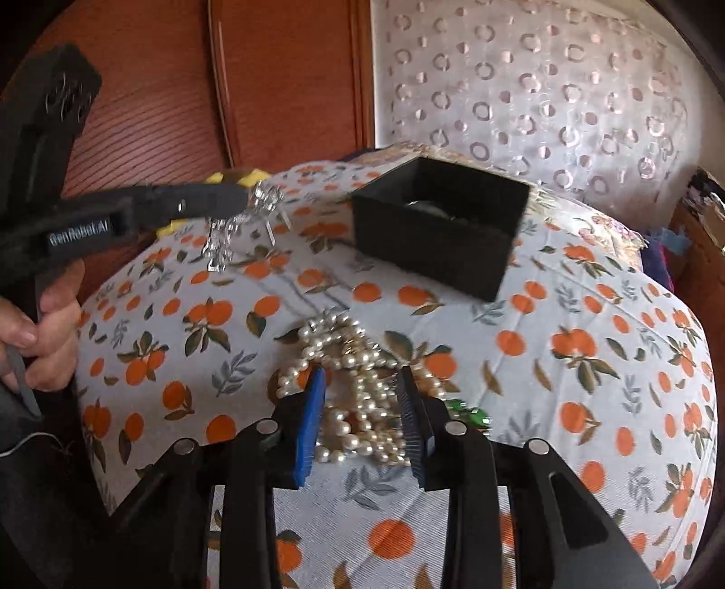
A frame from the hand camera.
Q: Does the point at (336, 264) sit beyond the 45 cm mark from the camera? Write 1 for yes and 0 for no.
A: 0
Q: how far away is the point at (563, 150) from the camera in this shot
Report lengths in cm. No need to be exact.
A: Around 130 cm
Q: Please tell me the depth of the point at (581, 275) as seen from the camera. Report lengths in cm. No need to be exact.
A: Around 21 cm
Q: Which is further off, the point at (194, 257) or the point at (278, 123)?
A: The point at (278, 123)
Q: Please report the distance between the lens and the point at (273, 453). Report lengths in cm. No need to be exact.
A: Around 7 cm
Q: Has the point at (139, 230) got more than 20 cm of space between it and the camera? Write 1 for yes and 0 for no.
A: 0
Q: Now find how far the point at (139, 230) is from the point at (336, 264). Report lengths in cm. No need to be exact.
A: Around 17 cm
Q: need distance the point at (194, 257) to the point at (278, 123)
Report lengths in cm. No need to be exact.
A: Around 86 cm
